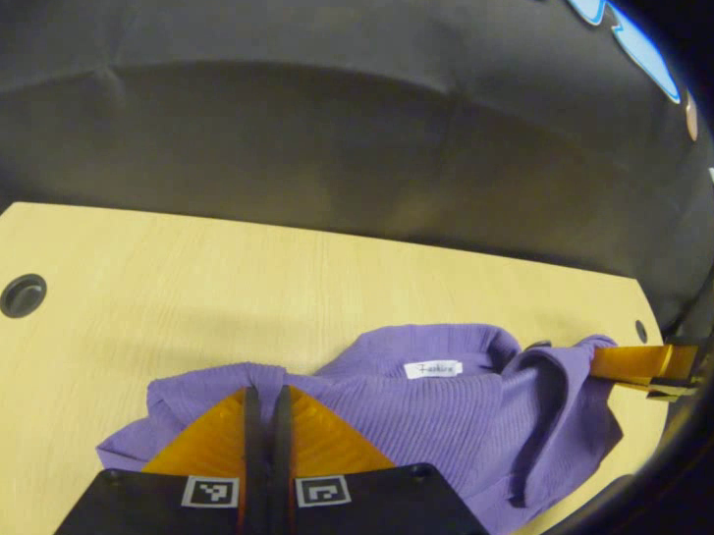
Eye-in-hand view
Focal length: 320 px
Operator: distance from camera to the pale wooden table seen at 148,290, in centimetres? No need to be exact.
Robot: 23 centimeters
Operator: distance from camera to the spot at 92,300, in centimetres? No need to be exact.
Robot: 20 centimeters
Operator: distance from camera to the spot at 137,219, in centimetres? No need to be exact.
Robot: 29 centimeters
Operator: distance from camera to the spot at 247,468, in centimetres? No need to be exact.
Robot: 7 centimeters
Operator: distance from camera to the spot at 464,67, in centimetres? No need to be exact.
Robot: 21 centimeters
Operator: distance from camera to the spot at 56,315, in centimetres? No need to be exact.
Robot: 18 centimeters
